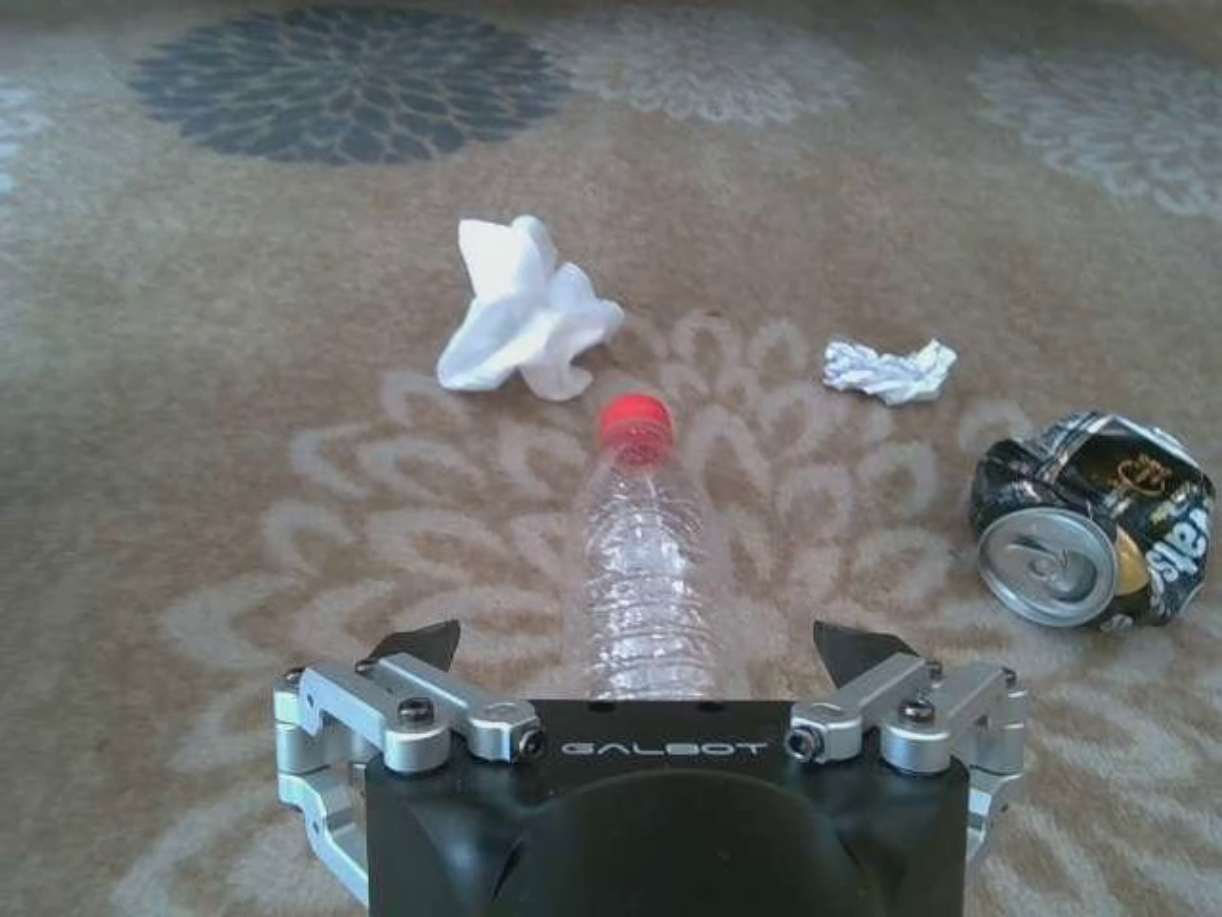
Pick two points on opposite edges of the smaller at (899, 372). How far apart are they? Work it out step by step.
Physical size ≈ 6.6 cm
Opposite edges: (823, 374), (949, 371)
Size in pixels = √((949 - 823)² + (374 - 371)²) = 126 px
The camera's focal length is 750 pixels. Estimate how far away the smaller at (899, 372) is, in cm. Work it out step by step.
Distance = focal length × physical size / size in pixels = 750 × 6.6 / 126 = 39.3 cm
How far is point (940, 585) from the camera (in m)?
0.329
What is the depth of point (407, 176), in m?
0.546
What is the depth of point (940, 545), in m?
0.344
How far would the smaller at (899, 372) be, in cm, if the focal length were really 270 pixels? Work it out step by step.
Distance = focal length × physical size / size in pixels = 270 × 6.6 / 126 = 14.1 cm
